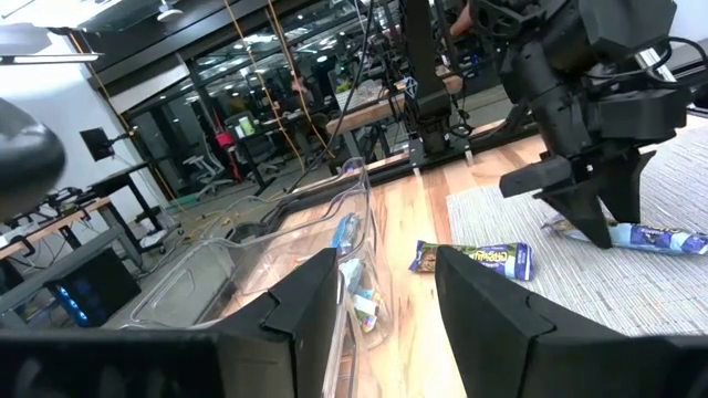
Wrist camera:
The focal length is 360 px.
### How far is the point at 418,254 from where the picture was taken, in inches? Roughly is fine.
17in

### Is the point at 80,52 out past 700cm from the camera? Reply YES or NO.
NO

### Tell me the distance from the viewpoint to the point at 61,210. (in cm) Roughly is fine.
338cm

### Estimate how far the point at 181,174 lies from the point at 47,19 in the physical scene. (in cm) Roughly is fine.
213cm

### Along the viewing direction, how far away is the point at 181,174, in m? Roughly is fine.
4.73m

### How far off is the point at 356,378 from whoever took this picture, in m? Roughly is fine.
0.30m

